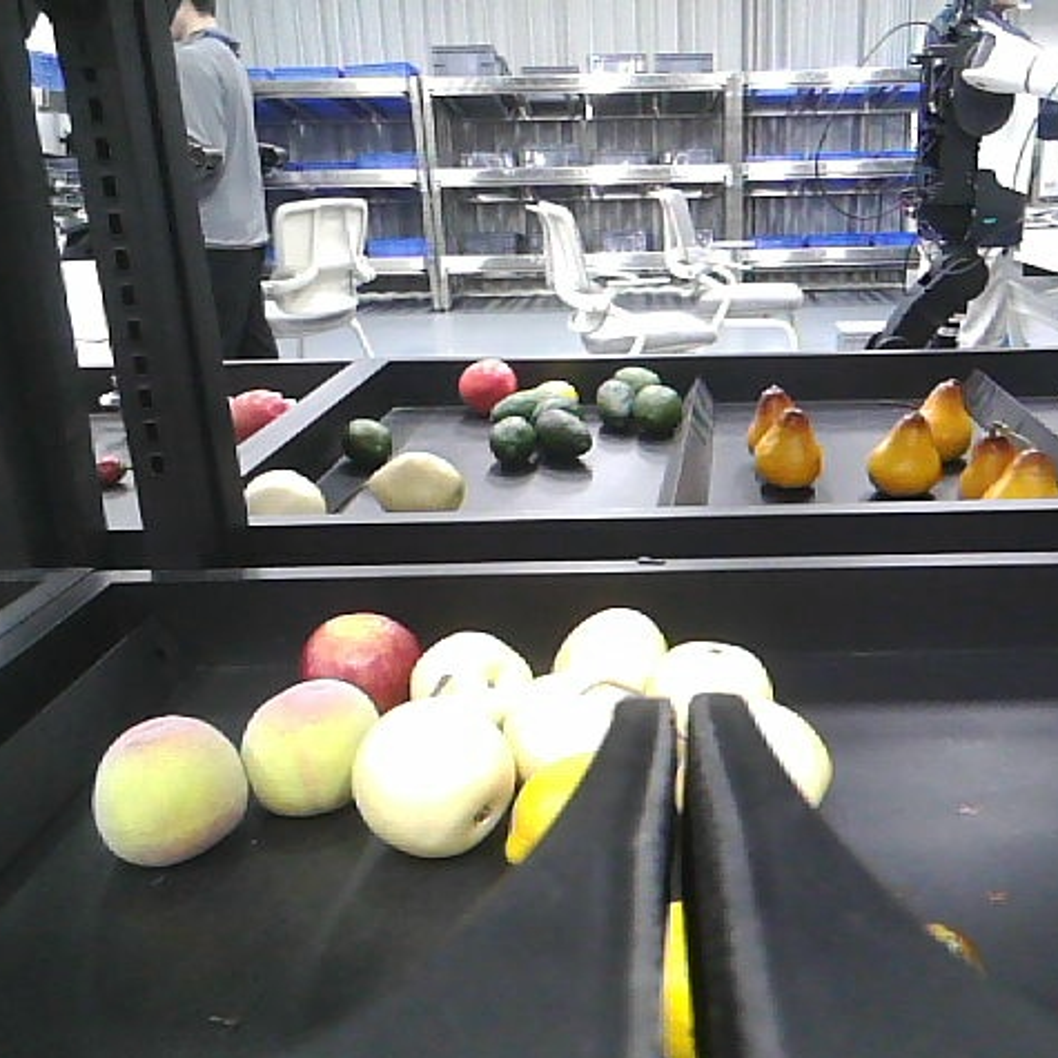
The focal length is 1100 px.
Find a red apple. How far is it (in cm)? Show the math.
Position in the image: (486, 379)
Endpoints: (464, 402), (506, 366)
Size in pixels = sqrt((506 - 464)^2 + (402 - 366)^2) = 55 px
Physical size: about 7.7 cm
Distance from the camera = focal length * physical size / size in pixels = 1100 * 7.7 / 55 = 154.0 cm
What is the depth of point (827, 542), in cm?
92.8
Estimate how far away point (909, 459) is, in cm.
116.1
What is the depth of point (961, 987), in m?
0.067
